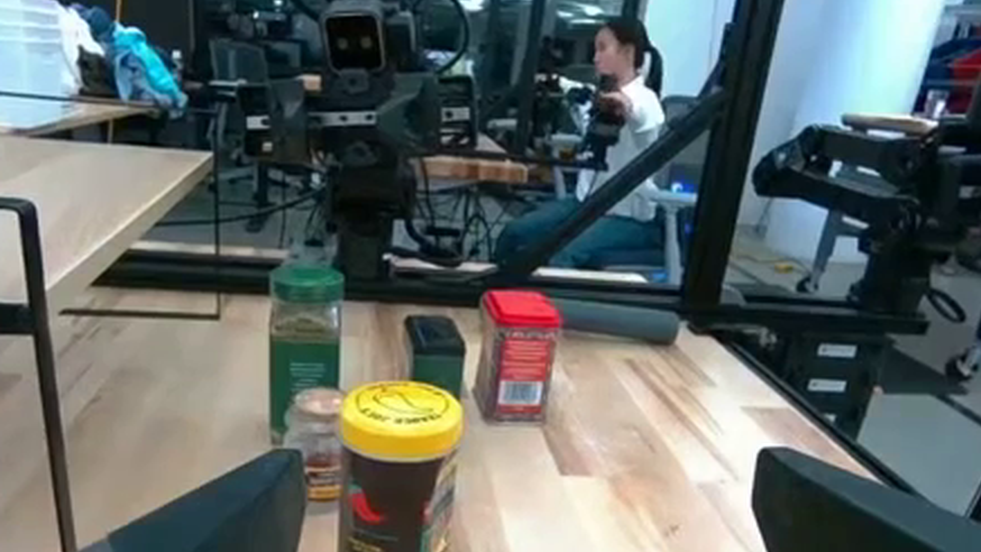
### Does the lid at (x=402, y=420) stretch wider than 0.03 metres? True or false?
True.

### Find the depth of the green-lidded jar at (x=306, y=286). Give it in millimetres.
432 millimetres.

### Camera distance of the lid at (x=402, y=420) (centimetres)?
27.8 centimetres.

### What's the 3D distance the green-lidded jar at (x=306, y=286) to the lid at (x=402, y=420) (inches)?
7.2 inches.

